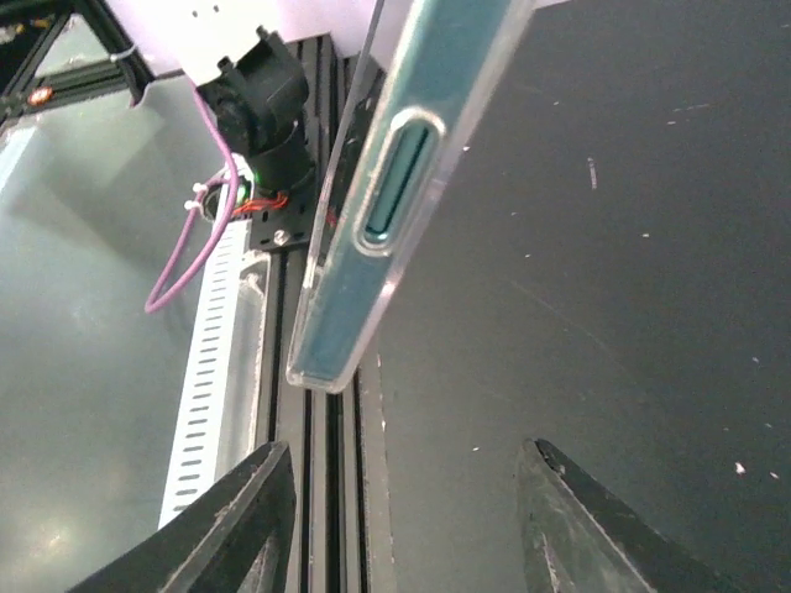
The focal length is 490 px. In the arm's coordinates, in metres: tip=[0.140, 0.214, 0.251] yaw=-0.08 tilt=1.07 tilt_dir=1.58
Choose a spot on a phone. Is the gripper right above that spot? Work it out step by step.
Phone: at (435, 56)
Where the gripper would land: (468, 578)
Error right in the picture ≈ 0.014 m (measured in the arm's xy plane; from this camera angle, the point appears left of the landing spot)
Error up in the picture ≈ 0.020 m
Picture right, in the arm's axes = (cos(yaw), sin(yaw)) = (cos(-0.08), sin(-0.08)) = (0.997, -0.080)
Picture up, in the arm's axes = (-sin(yaw), cos(yaw)) = (0.080, 0.997)
Move = error right * picture right + error up * picture up = 0.014 * (0.997, -0.080) + 0.020 * (0.080, 0.997) = (0.016, 0.019) m
Target = tip + move = (0.140, 0.214) + (0.016, 0.019) = (0.156, 0.233) m
Distance to move = sqrt(0.016^2 + 0.019^2) = 0.025 m
Lined up (within 0.02 m)? 0.025 >= 0.02, so no
